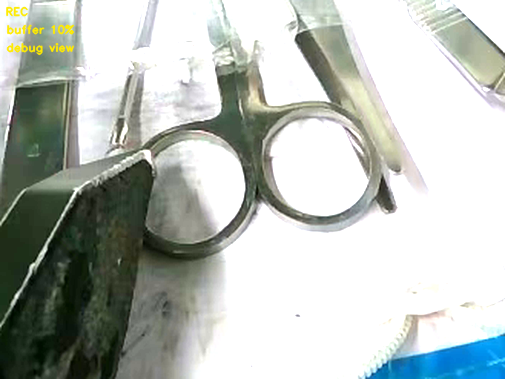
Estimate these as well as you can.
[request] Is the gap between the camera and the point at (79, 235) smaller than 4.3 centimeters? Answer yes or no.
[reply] no
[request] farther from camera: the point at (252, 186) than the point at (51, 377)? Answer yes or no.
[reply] yes
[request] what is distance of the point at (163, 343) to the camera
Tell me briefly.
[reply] That's 8.3 centimeters.
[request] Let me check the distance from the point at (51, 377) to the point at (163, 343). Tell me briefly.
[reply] I get 2.0 centimeters.
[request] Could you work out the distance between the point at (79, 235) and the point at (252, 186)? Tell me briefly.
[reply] About 3.2 centimeters.
